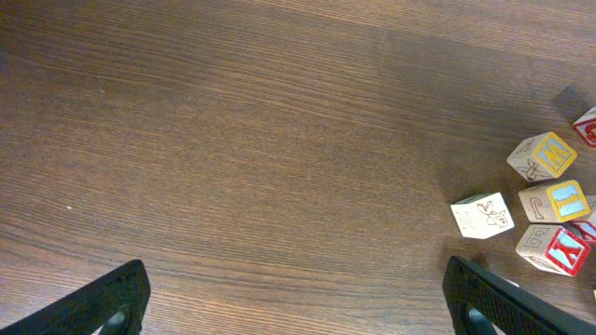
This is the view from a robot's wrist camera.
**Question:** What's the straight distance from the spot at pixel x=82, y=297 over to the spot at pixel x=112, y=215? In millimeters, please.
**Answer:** 222

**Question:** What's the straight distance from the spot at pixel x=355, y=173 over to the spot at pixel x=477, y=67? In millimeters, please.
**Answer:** 167

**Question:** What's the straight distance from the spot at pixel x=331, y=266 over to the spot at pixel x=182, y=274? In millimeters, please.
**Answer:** 128

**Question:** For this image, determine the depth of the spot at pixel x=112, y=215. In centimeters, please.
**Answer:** 26.1

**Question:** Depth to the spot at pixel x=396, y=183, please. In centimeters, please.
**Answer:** 27.6

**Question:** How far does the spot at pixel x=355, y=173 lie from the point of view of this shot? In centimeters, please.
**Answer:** 27.6

